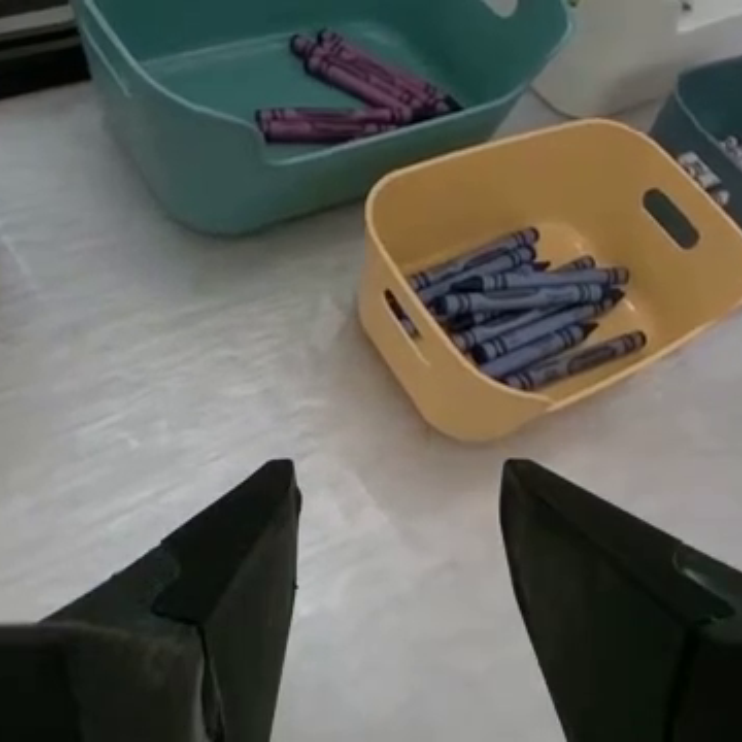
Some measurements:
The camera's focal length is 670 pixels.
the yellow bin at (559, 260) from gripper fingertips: 25.5 cm.
